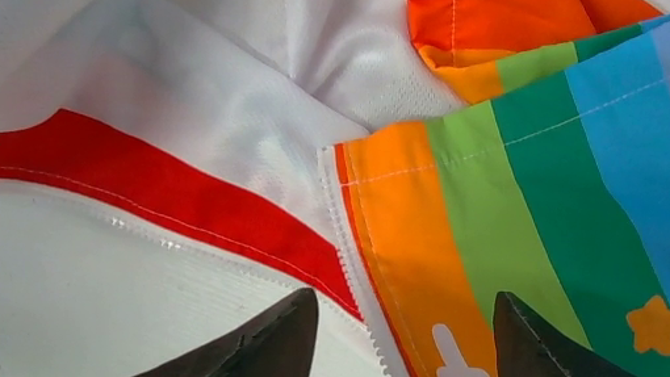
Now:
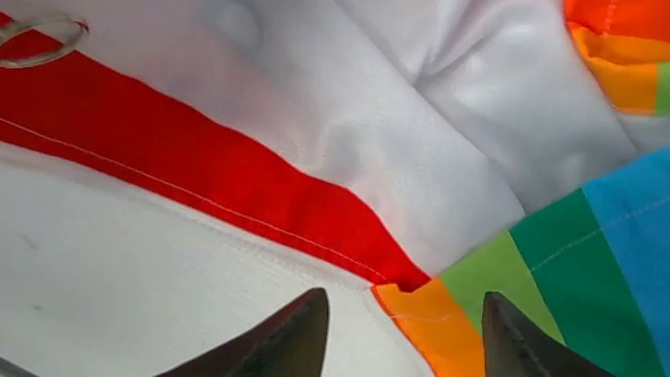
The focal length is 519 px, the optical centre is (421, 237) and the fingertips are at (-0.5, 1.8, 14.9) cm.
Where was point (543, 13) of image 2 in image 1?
[388, 39]
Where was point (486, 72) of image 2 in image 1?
[351, 93]
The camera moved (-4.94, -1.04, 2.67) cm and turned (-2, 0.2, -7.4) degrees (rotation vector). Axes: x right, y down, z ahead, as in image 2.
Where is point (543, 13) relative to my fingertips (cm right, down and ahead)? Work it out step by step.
Same point in image 1: (388, 39)
Lens distortion: small
With the camera's turn undone = (388, 39) rotated by (2, -0.2, 7.4) degrees = (413, 15)
Disparity in x = 413 - 543 = -130 px
Pixels from centre = 413 - 421 = -8 px
Depth = (focal length · move right - pixels from centre · move ahead) / disparity = (519 · (-4.94) - (-8) · 2.67) / (-130) = (-2563.86 - (-21.36)) / (-130) = -2542.5 / (-130) = 19.6 cm
Right of the camera = (x - centre x) · depth / focal length = (543 - 421) · 19.6 / 519 = 4.6 cm
Down from the camera = (y - centre y) · depth / focal length = (13 - 237) · 19.6 / 519 = -8.5 cm
Offset = (right, down, depth) - fingertips = (4.6, -8.5, 19.6) - (-0.5, 1.8, 14.9) = (5.1, -10.3, 4.7) cm
Between the fingers? no
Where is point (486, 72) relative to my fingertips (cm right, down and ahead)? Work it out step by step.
Same point in image 1: (351, 93)
Lens distortion: small
With the camera's turn undone = (351, 93) rotated by (2, -0.2, 7.4) degrees = (369, 65)
Disparity in x = 369 - 486 = -117 px
Pixels from centre = 369 - 421 = -52 px
Depth = (focal length · move right - pixels from centre · move ahead) / disparity = (519 · (-4.94) - (-52) · 2.67) / (-117) = (-2563.86 - (-138.84)) / (-117) = -2425.02 / (-117) = 20.7 cm
Right of the camera = (x - centre x) · depth / focal length = (486 - 421) · 20.7 / 519 = 2.6 cm
Down from the camera = (y - centre y) · depth / focal length = (72 - 237) · 20.7 / 519 = -6.6 cm
Offset = (right, down, depth) - fingertips = (2.6, -6.6, 20.7) - (-0.5, 1.8, 14.9) = (3.1, -8.4, 5.8) cm
Between the fingers? no
